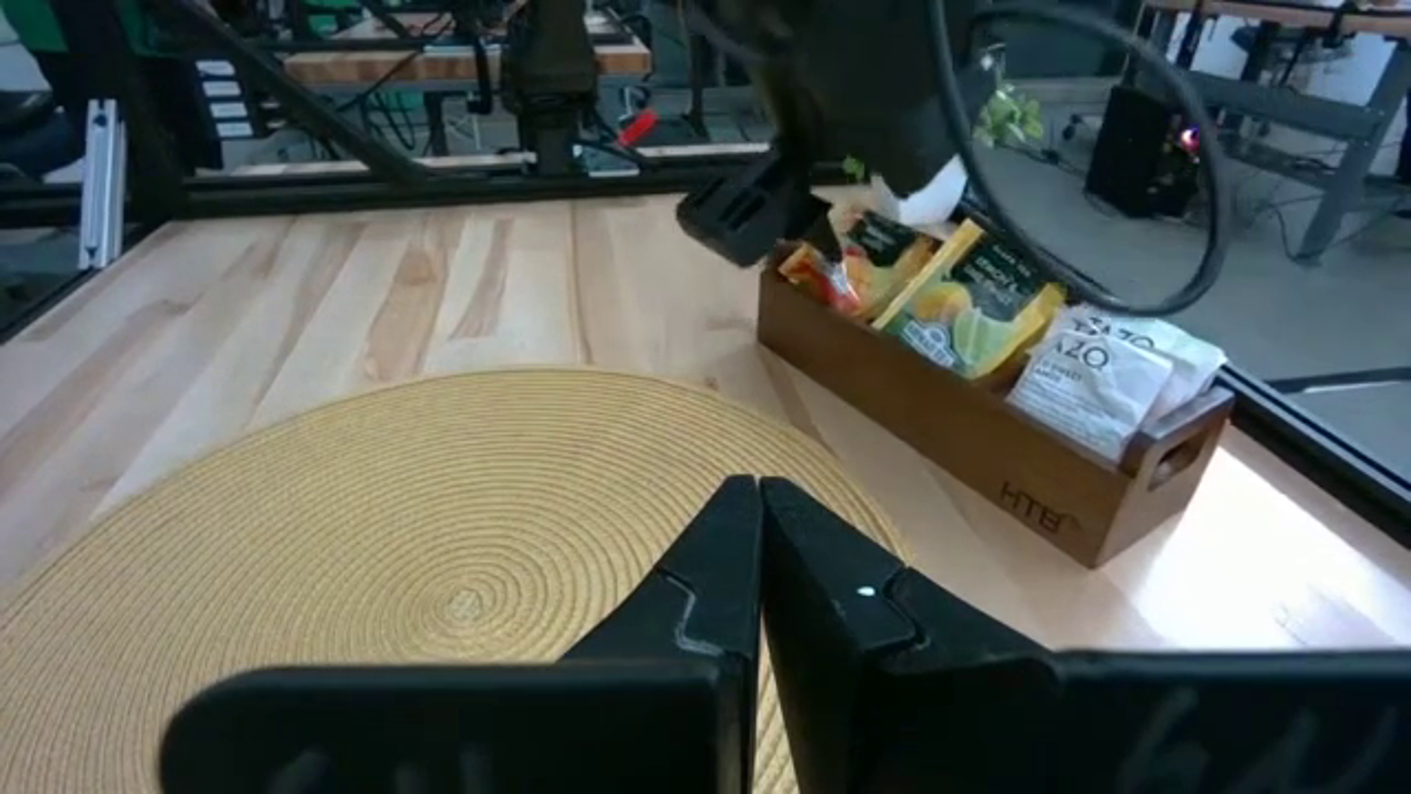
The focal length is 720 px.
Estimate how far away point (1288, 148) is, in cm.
315.8
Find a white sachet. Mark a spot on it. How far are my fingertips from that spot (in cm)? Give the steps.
Where the fingertips would meet: pixel (771, 518), depth ≈ 10.9 cm
White sachet: pixel (1090, 384), depth ≈ 28.7 cm
Forward = object depth - fingertip depth = 28.7 - 10.9 = 17.8 cm
Right of the fingertips ≈ 14.6 cm
Down from the fingertips ≈ -2.3 cm
Straight-line distance = sqrt(forward^2 + right^2 + down^2) = sqrt(17.8^2 + 14.6^2 + (-2.3)^2) = 23.1 cm
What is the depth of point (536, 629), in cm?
27.3
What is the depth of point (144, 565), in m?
0.298
